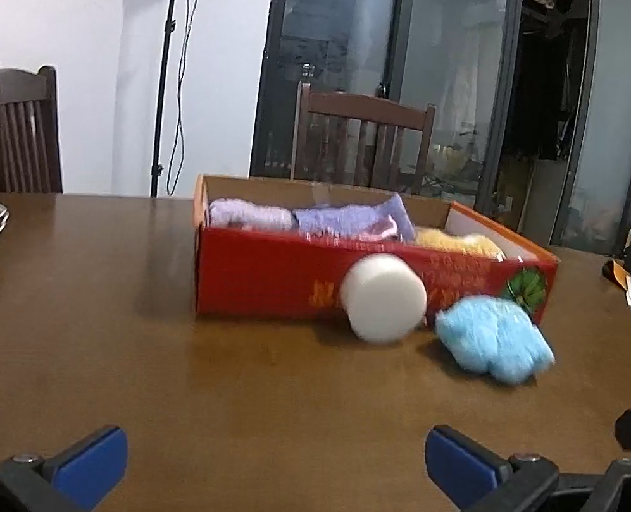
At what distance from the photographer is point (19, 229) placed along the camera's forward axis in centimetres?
47.7

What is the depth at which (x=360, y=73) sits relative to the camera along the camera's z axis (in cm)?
203.8

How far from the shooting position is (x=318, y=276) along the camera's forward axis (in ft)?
1.143

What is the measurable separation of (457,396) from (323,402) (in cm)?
9.3

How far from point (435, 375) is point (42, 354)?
263 millimetres

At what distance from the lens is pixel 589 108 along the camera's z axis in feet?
7.175

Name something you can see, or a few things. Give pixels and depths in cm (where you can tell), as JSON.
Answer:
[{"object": "red cardboard box", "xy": [273, 277], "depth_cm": 34.2}, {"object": "blue plush toy", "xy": [495, 346], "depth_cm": 31.5}, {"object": "yellow plush", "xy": [457, 241]}, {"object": "white foam cylinder", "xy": [382, 299], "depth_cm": 33.1}]

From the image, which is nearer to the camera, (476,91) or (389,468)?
(389,468)

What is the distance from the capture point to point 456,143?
220.8cm

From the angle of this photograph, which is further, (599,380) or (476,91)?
(476,91)

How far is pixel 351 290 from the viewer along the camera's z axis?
33.3cm

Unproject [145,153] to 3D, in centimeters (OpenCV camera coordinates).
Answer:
(-68.9, -43.5, 183.9)

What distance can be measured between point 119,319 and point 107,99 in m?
1.590

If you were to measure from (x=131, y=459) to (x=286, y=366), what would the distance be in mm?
124

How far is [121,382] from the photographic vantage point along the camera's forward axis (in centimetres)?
25.1

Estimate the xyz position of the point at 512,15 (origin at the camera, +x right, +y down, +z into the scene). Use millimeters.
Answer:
(984, -1213, 1991)

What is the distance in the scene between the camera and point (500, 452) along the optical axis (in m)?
0.240

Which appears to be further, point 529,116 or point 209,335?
point 529,116
